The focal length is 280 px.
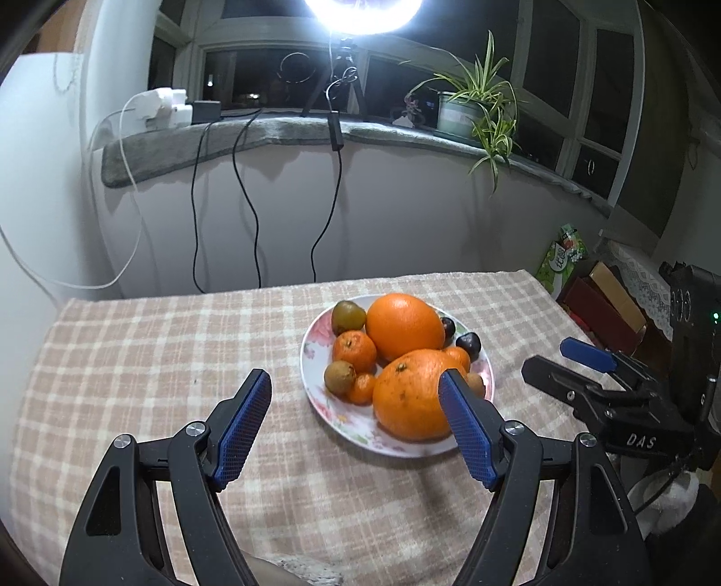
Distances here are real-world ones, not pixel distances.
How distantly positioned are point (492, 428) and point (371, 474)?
143 mm

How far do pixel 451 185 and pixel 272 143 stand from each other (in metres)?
0.365

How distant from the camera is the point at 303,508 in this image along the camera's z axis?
6.03 inches

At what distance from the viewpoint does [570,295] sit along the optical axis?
700 millimetres

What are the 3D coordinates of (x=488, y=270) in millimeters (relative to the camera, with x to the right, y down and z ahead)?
(380, -84, 726)

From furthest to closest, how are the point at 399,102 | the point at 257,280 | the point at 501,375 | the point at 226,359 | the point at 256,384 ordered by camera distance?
the point at 399,102 → the point at 257,280 → the point at 501,375 → the point at 226,359 → the point at 256,384

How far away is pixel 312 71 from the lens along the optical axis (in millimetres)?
1055

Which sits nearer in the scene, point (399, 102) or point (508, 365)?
point (508, 365)

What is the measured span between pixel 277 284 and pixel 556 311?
21.29 inches

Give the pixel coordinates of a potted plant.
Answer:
(478,108)

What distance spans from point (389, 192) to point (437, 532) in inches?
20.37

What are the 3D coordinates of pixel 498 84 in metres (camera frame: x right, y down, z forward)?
(0.325, -0.489, 0.423)

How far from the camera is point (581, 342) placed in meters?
0.184

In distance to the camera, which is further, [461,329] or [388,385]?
[461,329]

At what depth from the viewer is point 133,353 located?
22.4 centimetres

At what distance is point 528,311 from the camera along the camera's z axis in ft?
1.245

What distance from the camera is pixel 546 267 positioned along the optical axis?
757 millimetres

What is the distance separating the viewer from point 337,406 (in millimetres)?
205
